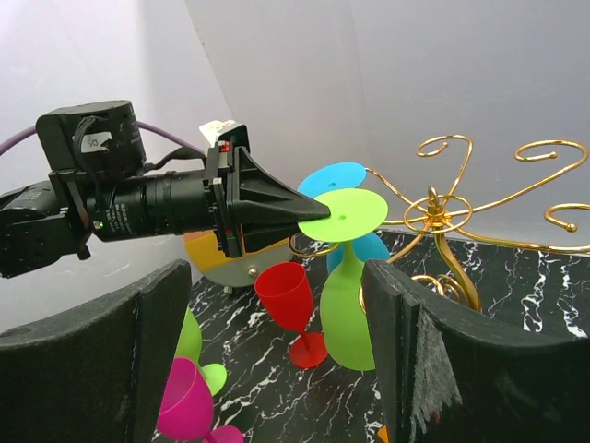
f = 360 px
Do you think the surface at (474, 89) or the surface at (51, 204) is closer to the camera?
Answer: The surface at (51, 204)
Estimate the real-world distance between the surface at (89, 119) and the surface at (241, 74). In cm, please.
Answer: 71.2 cm
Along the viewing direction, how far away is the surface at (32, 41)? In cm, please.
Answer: 66.5 cm
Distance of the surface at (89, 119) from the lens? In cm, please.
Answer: 26.8 cm
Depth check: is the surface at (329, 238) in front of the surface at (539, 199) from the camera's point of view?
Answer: Yep
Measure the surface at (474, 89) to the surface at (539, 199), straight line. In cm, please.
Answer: 23.3 cm
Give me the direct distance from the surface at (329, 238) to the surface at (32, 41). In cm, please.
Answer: 73.1 cm
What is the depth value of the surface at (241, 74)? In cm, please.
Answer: 91.2 cm
